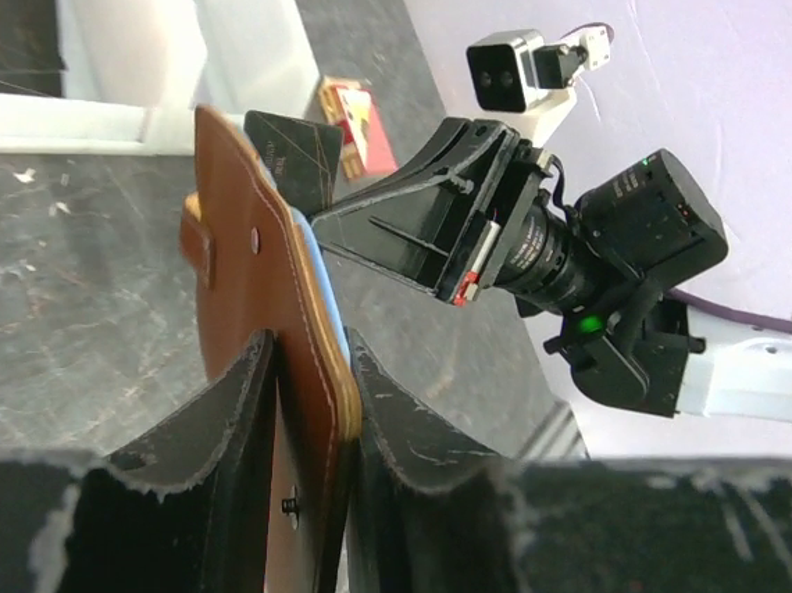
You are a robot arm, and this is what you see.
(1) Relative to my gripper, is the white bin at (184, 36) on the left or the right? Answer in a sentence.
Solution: I'd say left.
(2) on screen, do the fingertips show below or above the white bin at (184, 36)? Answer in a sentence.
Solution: The fingertips appear below the white bin at (184, 36) in the image.
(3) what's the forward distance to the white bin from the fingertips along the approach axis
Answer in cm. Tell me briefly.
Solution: About 23.3 cm along the axis.
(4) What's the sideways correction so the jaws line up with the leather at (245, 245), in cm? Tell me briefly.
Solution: 1.7 cm to the left, approximately.
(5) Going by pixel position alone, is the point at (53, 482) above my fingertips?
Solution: No.
